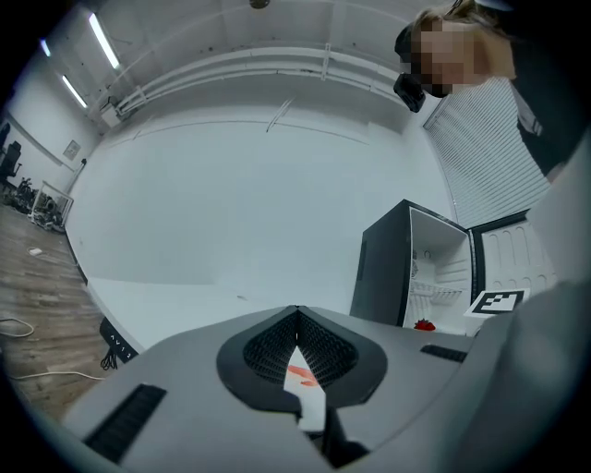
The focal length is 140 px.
### What is the depth value of the fridge seen at 406,263? I need it in centimeters. Round it.
33 cm

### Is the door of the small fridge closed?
No, it's open.

### Which sits further from the lens, the spot at 406,320 or the spot at 223,334?
The spot at 406,320

### Give the depth of the spot at 246,323 relative to the camera. I need it in centimeters. Round it.
7 cm

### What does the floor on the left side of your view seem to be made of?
Wood or wood-look planks.

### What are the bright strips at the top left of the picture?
They are ceiling lights.

